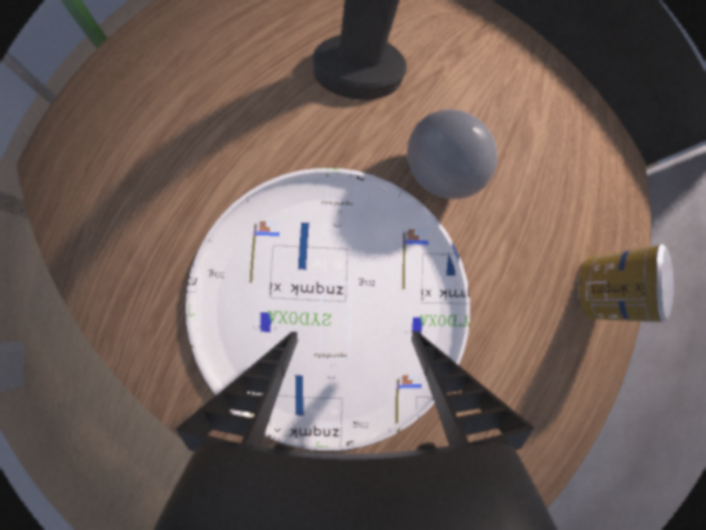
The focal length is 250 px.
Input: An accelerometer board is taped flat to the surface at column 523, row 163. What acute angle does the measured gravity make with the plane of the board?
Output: 90 degrees
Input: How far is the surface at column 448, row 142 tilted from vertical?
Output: 53 degrees
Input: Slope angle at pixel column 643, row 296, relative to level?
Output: 90 degrees
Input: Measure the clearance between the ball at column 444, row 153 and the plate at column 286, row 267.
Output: 10 mm
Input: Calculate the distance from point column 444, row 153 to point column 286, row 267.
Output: 126 mm
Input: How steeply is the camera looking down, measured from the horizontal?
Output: 82 degrees
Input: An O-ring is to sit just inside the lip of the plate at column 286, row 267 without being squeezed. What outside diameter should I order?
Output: 197 mm
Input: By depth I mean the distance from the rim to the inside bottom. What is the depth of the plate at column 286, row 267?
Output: 12 mm
